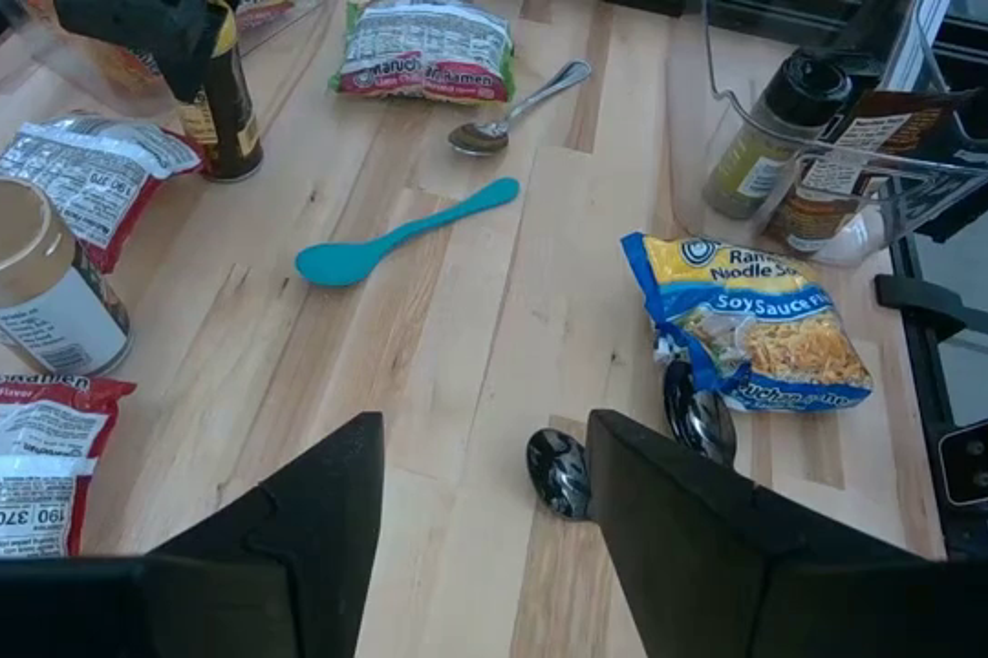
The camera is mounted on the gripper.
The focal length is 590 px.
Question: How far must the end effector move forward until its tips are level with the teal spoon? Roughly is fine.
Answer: about 0.28 m

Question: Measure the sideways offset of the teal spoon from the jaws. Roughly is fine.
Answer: 0.08 m to the left

